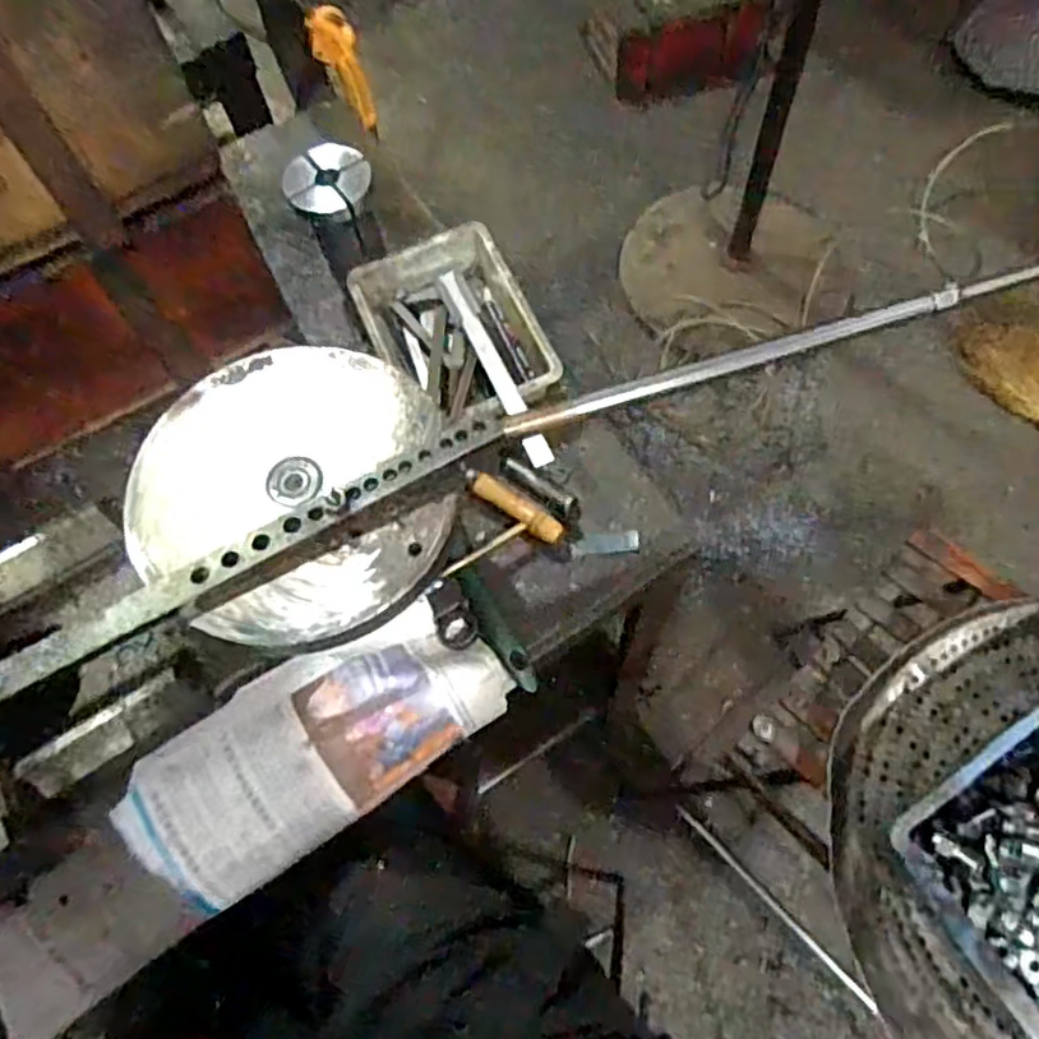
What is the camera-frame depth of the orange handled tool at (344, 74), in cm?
81.1
